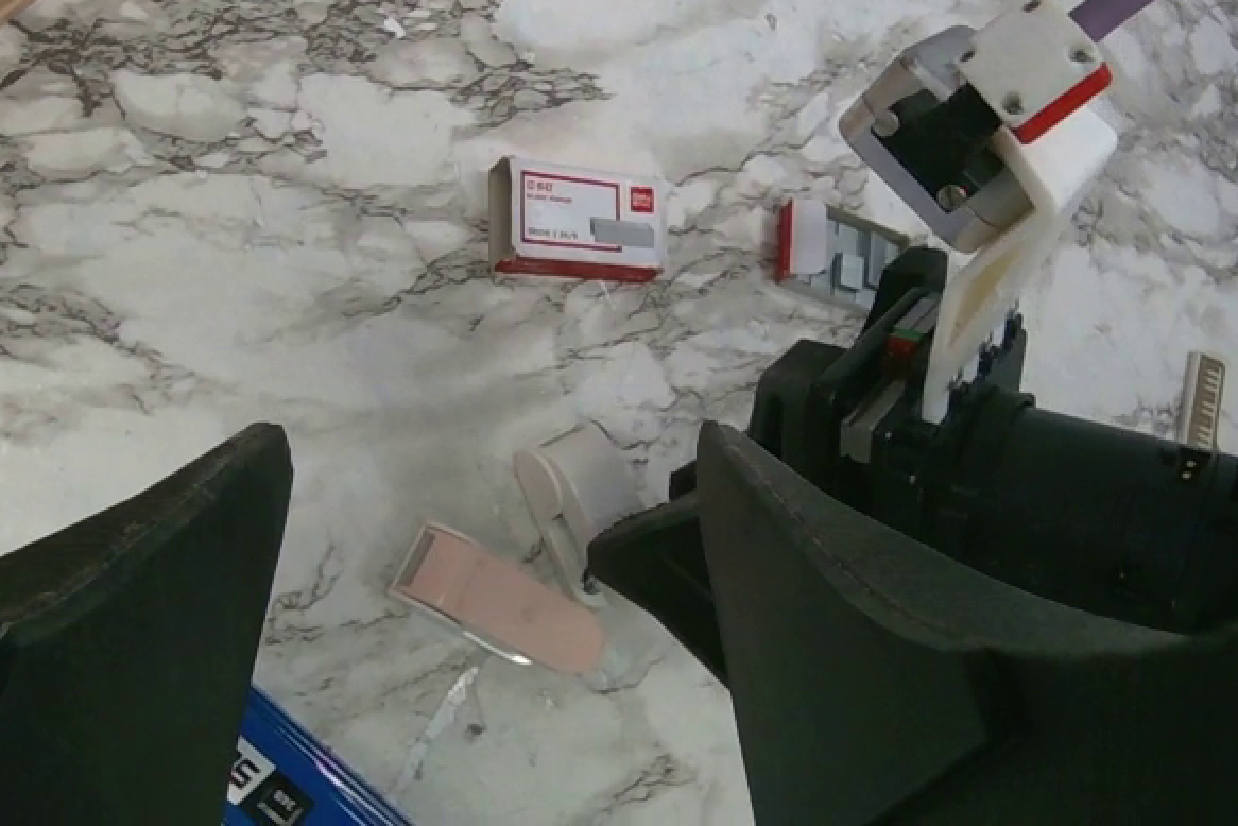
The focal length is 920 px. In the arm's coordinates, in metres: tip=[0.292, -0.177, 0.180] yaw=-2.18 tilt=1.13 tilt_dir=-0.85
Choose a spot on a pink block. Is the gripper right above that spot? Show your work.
Pink block: at (497, 595)
Going straight down, the gripper lands at: (274, 482)
Error right in the image: about 0.063 m
Error up in the image: about -0.035 m
Image right, in the arm's axes = (cos(yaw), sin(yaw)) = (cos(-2.18), sin(-2.18)) = (-0.572, -0.820)
Image up, in the arm's axes = (-sin(yaw), cos(yaw)) = (0.820, -0.572)
Move = error right * image right + error up * image up = 0.063 * (-0.572, -0.820) + (-0.035) * (0.820, -0.572) = (-0.065, -0.032) m
New position = tip + move = (0.292, -0.177) + (-0.065, -0.032) = (0.227, -0.209) m
Length of the move = sqrt((-0.065)^2 + (-0.032)^2) = 0.072 m
Lined up (within 0.02 m)? 0.072 >= 0.02, so no
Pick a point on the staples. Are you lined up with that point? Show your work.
Staples: at (841, 253)
Going straight down, the gripper lands at: (274, 482)
Error right in the image: about 0.237 m
Error up in the image: about 0.102 m
Image right, in the arm's axes = (cos(yaw), sin(yaw)) = (cos(-2.18), sin(-2.18)) = (-0.572, -0.820)
Image up, in the arm's axes = (-sin(yaw), cos(yaw)) = (0.820, -0.572)
Move = error right * image right + error up * image up = 0.237 * (-0.572, -0.820) + 0.102 * (0.820, -0.572) = (-0.052, -0.253) m
New position = tip + move = (0.292, -0.177) + (-0.052, -0.253) = (0.240, -0.430) m
Length of the move = sqrt((-0.052)^2 + (-0.253)^2) = 0.258 m
Lined up (within 0.02 m)? 0.258 >= 0.02, so no
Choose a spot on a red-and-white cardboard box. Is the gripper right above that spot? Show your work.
Red-and-white cardboard box: at (574, 217)
Going straight down, the gripper lands at: (274, 482)
Error right in the image: about 0.100 m
Error up in the image: about 0.098 m
Image right, in the arm's axes = (cos(yaw), sin(yaw)) = (cos(-2.18), sin(-2.18)) = (-0.572, -0.820)
Image up, in the arm's axes = (-sin(yaw), cos(yaw)) = (0.820, -0.572)
Move = error right * image right + error up * image up = 0.100 * (-0.572, -0.820) + 0.098 * (0.820, -0.572) = (0.023, -0.138) m
New position = tip + move = (0.292, -0.177) + (0.023, -0.138) = (0.315, -0.315) m
Length of the move = sqrt(0.023^2 + (-0.138)^2) = 0.140 m
Lined up (within 0.02 m)? 0.140 >= 0.02, so no
